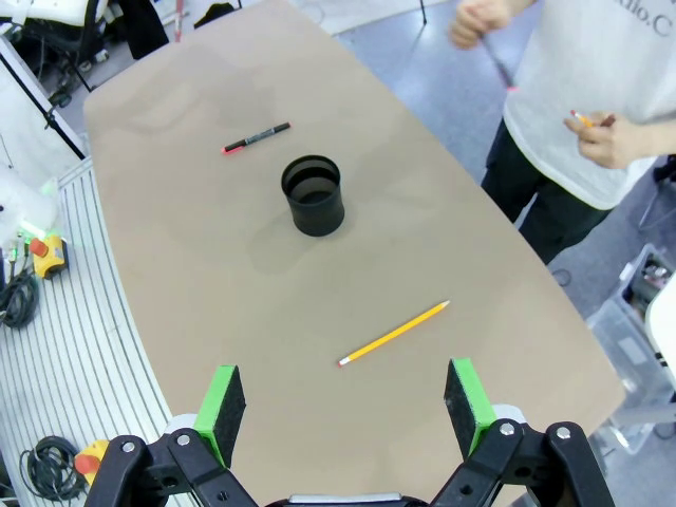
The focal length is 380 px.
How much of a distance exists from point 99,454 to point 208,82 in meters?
0.785

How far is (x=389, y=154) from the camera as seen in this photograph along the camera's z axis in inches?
25.10

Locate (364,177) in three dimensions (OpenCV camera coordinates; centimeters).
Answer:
(4.4, -13.9, 62.4)

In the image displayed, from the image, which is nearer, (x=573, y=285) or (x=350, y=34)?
(x=573, y=285)

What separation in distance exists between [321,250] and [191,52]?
637 millimetres

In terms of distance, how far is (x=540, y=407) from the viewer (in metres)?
0.469

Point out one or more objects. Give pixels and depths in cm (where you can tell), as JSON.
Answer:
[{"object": "mesh pen holder", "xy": [312, 194]}, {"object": "tan table", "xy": [201, 276], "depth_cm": 58.1}]

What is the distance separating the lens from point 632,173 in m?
0.546

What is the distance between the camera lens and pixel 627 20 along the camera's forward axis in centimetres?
33.4

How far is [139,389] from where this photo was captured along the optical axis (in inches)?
25.55

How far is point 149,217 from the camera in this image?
2.066 feet

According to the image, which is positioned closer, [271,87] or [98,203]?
[271,87]

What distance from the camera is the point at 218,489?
0.080m

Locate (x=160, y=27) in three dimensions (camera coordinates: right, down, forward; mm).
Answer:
(-945, -1242, 1616)

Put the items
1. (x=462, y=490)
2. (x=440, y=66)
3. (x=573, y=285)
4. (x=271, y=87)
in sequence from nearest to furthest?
(x=462, y=490) < (x=271, y=87) < (x=573, y=285) < (x=440, y=66)

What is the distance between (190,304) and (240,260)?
105 millimetres

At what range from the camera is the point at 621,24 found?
0.347 meters

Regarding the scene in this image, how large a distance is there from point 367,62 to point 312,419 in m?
2.084
